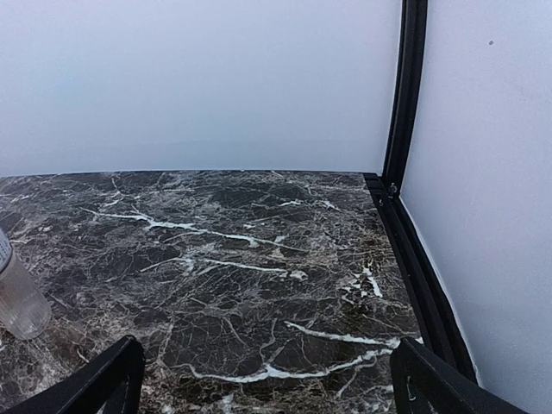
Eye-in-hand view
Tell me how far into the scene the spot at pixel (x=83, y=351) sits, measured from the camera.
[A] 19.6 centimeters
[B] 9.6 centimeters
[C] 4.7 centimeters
A
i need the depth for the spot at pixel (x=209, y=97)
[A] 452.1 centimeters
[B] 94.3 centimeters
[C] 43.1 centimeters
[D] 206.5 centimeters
C
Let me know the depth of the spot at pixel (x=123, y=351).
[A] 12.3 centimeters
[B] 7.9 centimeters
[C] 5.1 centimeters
B
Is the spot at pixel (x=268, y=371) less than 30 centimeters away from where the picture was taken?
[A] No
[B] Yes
B
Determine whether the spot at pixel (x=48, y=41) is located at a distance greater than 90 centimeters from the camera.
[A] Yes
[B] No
B
